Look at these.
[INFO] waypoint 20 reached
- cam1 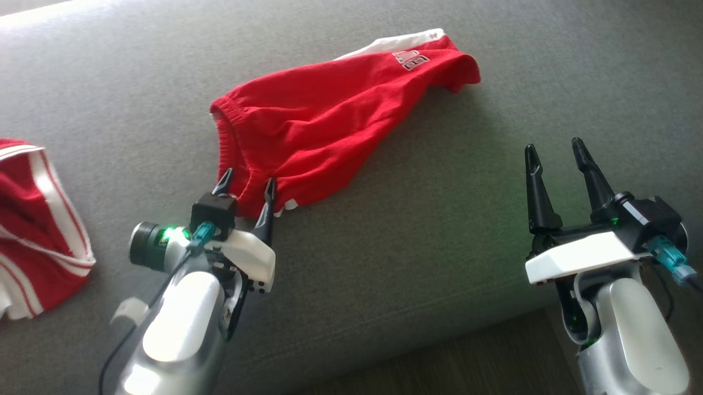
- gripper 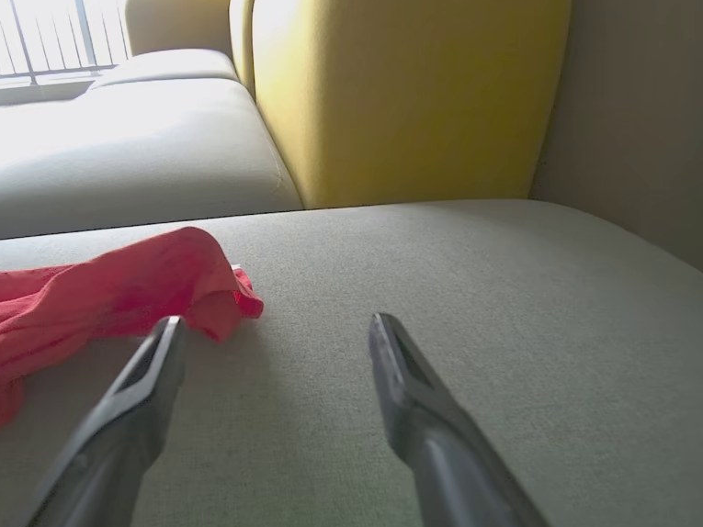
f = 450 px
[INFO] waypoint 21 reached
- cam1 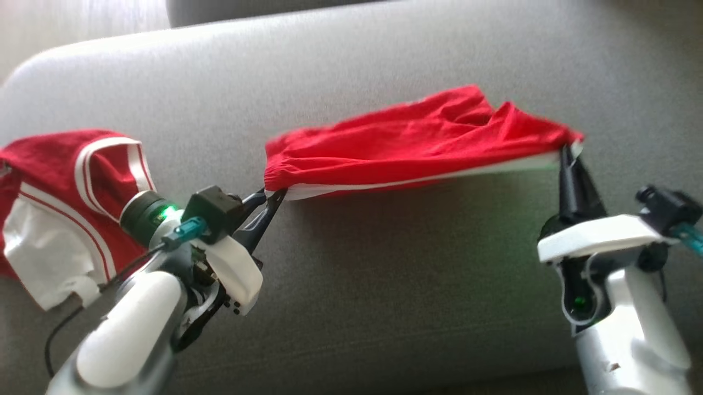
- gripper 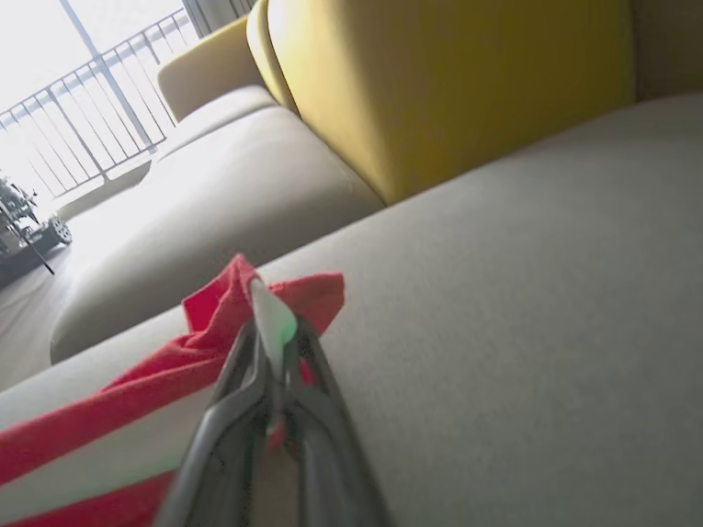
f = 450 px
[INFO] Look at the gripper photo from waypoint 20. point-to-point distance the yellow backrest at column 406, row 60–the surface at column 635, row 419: 40 cm.
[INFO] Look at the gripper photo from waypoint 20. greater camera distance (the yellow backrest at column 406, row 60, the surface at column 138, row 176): The surface at column 138, row 176.
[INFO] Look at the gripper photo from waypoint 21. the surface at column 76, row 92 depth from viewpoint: 283 cm.
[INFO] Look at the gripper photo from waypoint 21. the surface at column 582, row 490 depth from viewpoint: 19 cm.
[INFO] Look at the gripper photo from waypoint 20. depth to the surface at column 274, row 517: 19 cm.
